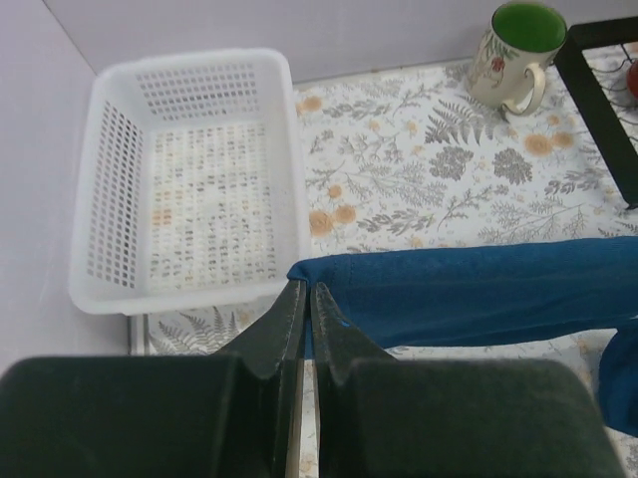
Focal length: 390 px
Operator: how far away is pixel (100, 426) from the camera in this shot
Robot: 3.0 centimetres
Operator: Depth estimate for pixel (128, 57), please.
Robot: 56.8 centimetres
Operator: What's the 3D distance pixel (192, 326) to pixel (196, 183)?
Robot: 20.8 centimetres
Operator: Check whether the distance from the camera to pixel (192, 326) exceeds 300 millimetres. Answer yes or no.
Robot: Yes
